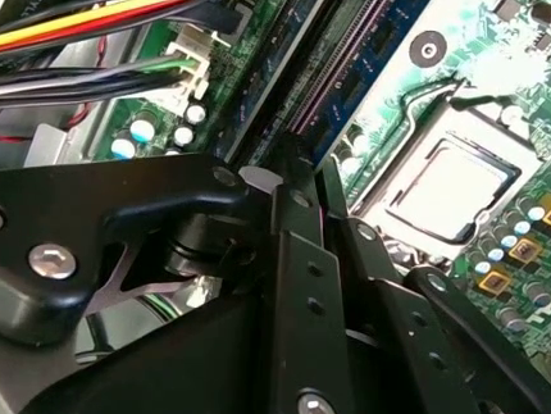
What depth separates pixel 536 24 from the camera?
6.28 inches

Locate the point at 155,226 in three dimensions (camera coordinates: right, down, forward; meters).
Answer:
(-0.024, 0.004, 0.101)

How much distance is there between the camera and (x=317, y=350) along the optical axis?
0.256 feet

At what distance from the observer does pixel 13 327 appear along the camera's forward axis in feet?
0.226

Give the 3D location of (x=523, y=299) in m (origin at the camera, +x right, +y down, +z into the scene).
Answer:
(0.108, 0.040, 0.224)

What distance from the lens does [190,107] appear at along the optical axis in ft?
0.509

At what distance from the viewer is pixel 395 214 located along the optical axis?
18.9 cm

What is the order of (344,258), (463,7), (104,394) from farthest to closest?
1. (463,7)
2. (344,258)
3. (104,394)

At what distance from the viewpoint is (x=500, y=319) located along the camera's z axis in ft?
0.745

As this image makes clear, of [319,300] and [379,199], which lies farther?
[379,199]

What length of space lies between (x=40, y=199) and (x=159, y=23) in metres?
0.087

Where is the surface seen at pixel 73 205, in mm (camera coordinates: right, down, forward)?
(-34, 0, 85)

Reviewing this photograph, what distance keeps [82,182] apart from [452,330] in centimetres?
8.4

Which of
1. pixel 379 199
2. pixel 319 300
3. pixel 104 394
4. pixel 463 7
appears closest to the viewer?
pixel 104 394

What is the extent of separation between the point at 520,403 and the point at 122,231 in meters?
0.082

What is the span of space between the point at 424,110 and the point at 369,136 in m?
0.020

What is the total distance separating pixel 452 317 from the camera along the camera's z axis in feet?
0.375

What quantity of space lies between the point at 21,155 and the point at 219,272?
0.383 ft

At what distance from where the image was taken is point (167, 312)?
0.211 m

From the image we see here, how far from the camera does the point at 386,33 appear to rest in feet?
0.491

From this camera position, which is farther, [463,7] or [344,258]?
[463,7]

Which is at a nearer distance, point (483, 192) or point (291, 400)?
point (291, 400)

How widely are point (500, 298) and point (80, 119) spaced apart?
0.187 metres
